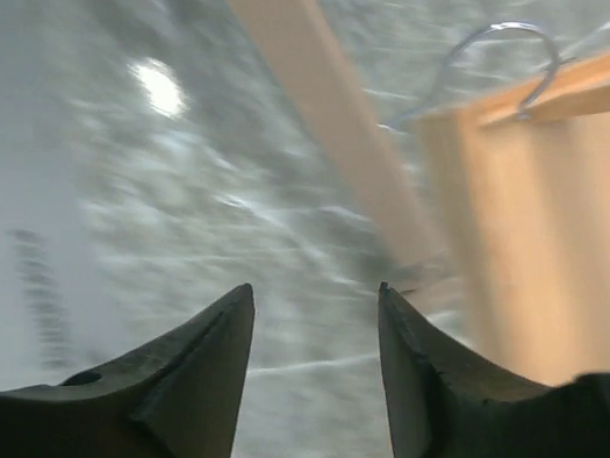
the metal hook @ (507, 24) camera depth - 33.3 cm
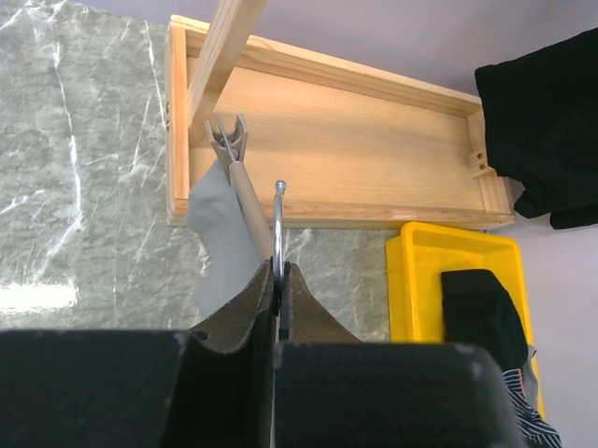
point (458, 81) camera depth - 65.0 cm
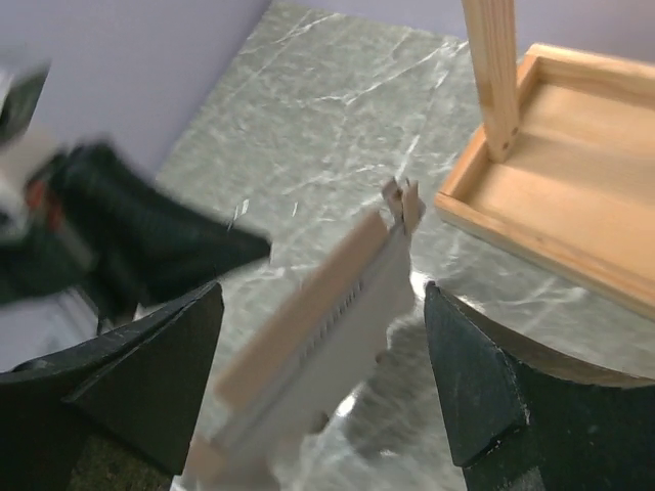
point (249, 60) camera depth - 79.5 cm
